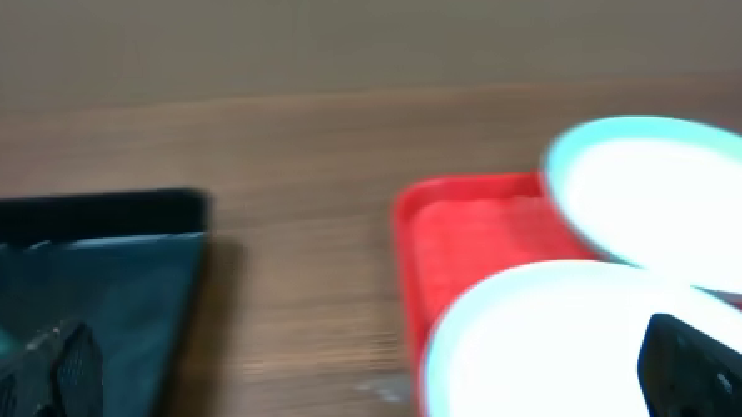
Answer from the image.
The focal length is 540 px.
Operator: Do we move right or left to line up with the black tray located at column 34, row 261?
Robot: left
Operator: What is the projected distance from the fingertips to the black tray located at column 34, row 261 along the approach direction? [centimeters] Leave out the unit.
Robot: 22.8
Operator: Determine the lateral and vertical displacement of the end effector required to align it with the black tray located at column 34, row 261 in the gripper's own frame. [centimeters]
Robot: left 23.2, down 15.7
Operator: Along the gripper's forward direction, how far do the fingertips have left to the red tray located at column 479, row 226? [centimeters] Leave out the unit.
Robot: 25.8
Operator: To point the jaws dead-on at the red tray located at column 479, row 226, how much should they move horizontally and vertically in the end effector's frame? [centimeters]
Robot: right 7.8, down 14.7
